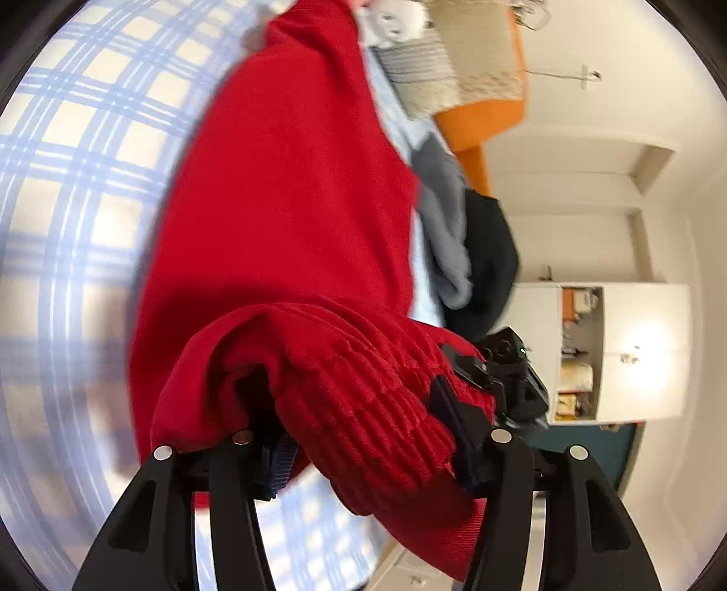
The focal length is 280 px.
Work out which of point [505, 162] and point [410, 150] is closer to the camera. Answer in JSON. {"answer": "point [410, 150]"}
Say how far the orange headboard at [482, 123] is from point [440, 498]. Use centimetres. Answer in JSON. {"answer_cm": 108.5}
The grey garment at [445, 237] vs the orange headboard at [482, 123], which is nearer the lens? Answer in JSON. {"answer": "grey garment"}
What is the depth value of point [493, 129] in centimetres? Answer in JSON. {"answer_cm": 81.5}
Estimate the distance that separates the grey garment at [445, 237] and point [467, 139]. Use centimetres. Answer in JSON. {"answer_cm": 64.7}
